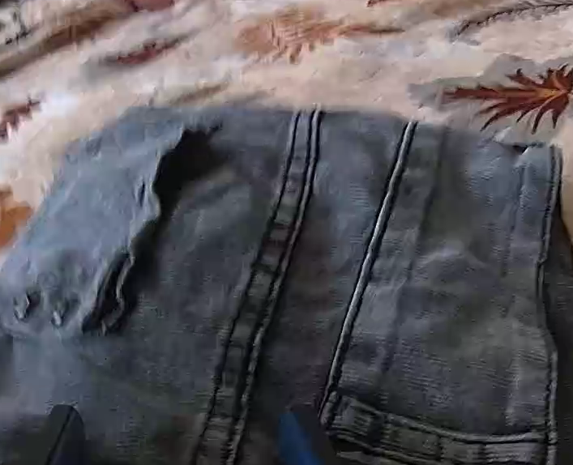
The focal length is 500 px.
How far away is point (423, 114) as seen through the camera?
0.308 m

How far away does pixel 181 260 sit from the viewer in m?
0.159

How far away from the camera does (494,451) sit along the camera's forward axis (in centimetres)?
11.5

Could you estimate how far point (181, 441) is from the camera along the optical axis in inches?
4.68

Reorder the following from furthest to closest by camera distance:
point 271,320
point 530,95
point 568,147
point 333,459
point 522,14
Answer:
point 522,14, point 530,95, point 568,147, point 271,320, point 333,459

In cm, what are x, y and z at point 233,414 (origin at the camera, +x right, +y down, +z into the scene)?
(-1.3, 4.8, 12.5)

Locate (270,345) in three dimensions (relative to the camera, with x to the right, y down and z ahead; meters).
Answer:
(-0.004, 0.032, 0.141)

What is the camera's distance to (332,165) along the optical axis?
186 millimetres

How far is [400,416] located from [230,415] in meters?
0.046

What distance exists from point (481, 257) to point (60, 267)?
0.524 ft

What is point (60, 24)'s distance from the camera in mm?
654

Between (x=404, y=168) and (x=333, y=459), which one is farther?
(x=404, y=168)

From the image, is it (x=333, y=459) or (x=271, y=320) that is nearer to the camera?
(x=333, y=459)

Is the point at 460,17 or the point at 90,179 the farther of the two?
the point at 460,17

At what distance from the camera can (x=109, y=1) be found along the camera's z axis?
2.340 ft

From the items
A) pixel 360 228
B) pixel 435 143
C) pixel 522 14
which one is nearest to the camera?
pixel 360 228

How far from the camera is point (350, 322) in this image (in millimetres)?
146

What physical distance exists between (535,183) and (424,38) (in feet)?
0.865

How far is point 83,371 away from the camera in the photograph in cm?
14.0

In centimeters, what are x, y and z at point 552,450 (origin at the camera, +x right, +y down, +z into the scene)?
(7.6, 5.5, 11.3)

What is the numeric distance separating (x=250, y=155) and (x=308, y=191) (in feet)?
0.099

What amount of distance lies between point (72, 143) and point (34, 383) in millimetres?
266

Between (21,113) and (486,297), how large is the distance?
468 millimetres
